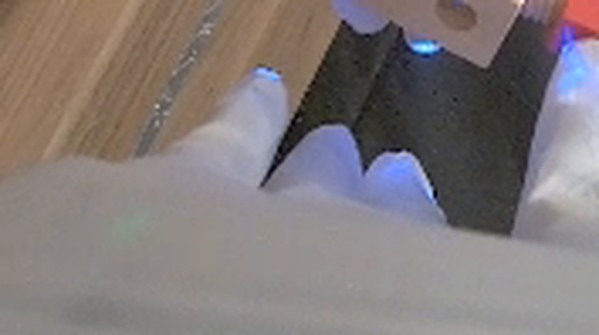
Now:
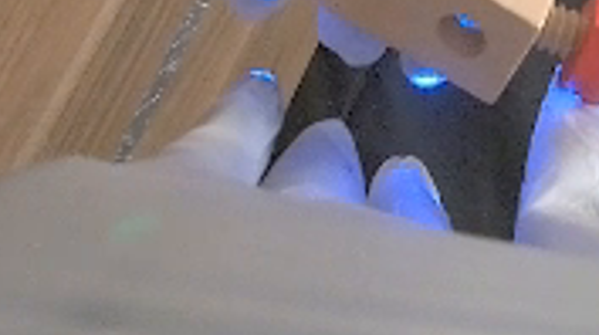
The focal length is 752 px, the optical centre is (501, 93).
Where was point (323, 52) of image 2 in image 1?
[344, 28]
